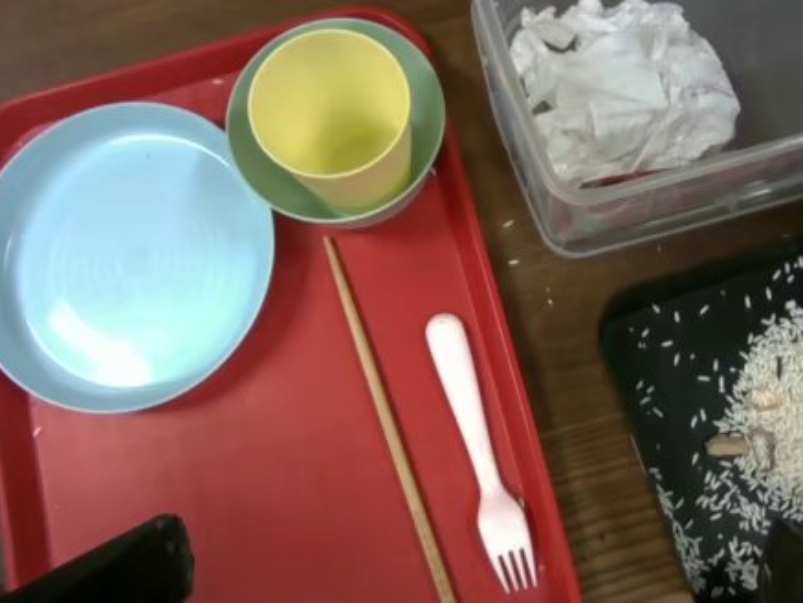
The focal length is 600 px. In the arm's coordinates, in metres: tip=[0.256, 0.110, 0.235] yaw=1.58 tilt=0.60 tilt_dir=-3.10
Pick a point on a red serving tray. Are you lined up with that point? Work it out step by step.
Red serving tray: at (257, 457)
Where the gripper would land if lowered vertically: (484, 464)
Gap right in the picture ~ -0.130 m
Gap up in the picture ~ 0.001 m
Picture right, in the arm's axes = (cos(yaw), sin(yaw)) = (cos(1.58), sin(1.58)) = (-0.009, 1.000)
Picture up, in the arm's axes = (-sin(yaw), cos(yaw)) = (-1.000, -0.009)
Move = gap right * picture right + gap up * picture up = -0.130 * (-0.009, 1.000) + 0.001 * (-1.000, -0.009) = (0.000, -0.130) m
New position = tip + move = (0.256, 0.110) + (0.000, -0.130) = (0.256, -0.020) m
Distance to move = sqrt(0.000**2 + (-0.130)**2) = 0.130 m
Lined up (within 0.02 m)? 0.130 >= 0.02, so no
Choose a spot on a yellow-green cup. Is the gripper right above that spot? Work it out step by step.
Yellow-green cup: at (327, 94)
Where the gripper would land if lowered vertically: (484, 464)
Gap right in the picture ~ -0.078 m
Gap up in the picture ~ 0.179 m
Picture right, in the arm's axes = (cos(yaw), sin(yaw)) = (cos(1.58), sin(1.58)) = (-0.009, 1.000)
Picture up, in the arm's axes = (-sin(yaw), cos(yaw)) = (-1.000, -0.009)
Move = gap right * picture right + gap up * picture up = -0.078 * (-0.009, 1.000) + 0.179 * (-1.000, -0.009) = (-0.178, -0.080) m
New position = tip + move = (0.256, 0.110) + (-0.178, -0.080) = (0.078, 0.030) m
Distance to move = sqrt((-0.178)**2 + (-0.080)**2) = 0.195 m
Lined up (within 0.02 m)? 0.195 >= 0.02, so no
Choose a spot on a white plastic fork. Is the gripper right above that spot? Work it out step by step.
White plastic fork: at (503, 523)
Where the gripper would land if lowered vertically: (484, 464)
Gap right in the picture ~ 0.010 m
Gap up in the picture ~ -0.031 m
Picture right, in the arm's axes = (cos(yaw), sin(yaw)) = (cos(1.58), sin(1.58)) = (-0.009, 1.000)
Picture up, in the arm's axes = (-sin(yaw), cos(yaw)) = (-1.000, -0.009)
Move = gap right * picture right + gap up * picture up = 0.010 * (-0.009, 1.000) + (-0.031) * (-1.000, -0.009) = (0.031, 0.010) m
New position = tip + move = (0.256, 0.110) + (0.031, 0.010) = (0.287, 0.120) m
Distance to move = sqrt(0.031**2 + 0.010**2) = 0.033 m
Lined up (within 0.02 m)? 0.033 >= 0.02, so no
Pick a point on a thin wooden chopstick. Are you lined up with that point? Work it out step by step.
Thin wooden chopstick: at (413, 495)
Where the gripper would land if lowered vertically: (484, 464)
Gap right in the picture ~ -0.039 m
Gap up in the picture ~ -0.018 m
Picture right, in the arm's axes = (cos(yaw), sin(yaw)) = (cos(1.58), sin(1.58)) = (-0.009, 1.000)
Picture up, in the arm's axes = (-sin(yaw), cos(yaw)) = (-1.000, -0.009)
Move = gap right * picture right + gap up * picture up = -0.039 * (-0.009, 1.000) + (-0.018) * (-1.000, -0.009) = (0.018, -0.039) m
New position = tip + move = (0.256, 0.110) + (0.018, -0.039) = (0.274, 0.071) m
Distance to move = sqrt(0.018**2 + (-0.039)**2) = 0.043 m
Lined up (within 0.02 m)? 0.043 >= 0.02, so no
